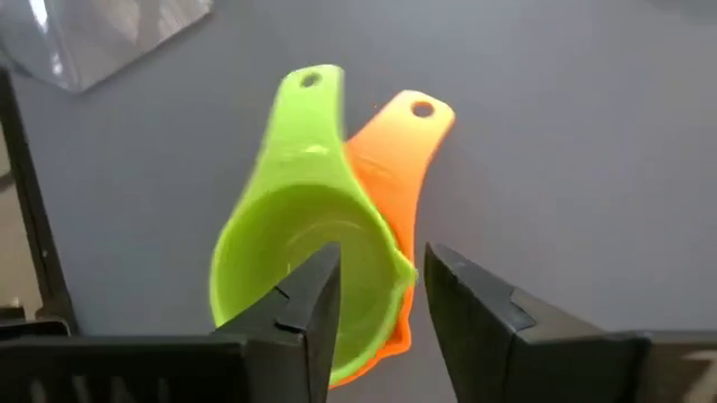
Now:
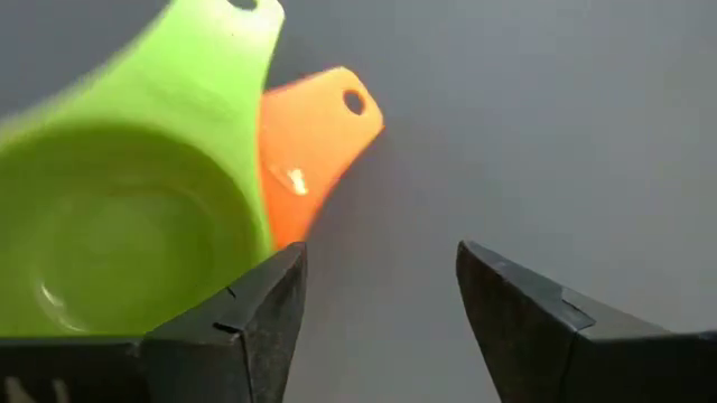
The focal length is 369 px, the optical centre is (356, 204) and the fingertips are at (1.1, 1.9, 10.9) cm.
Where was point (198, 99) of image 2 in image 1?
[305, 153]
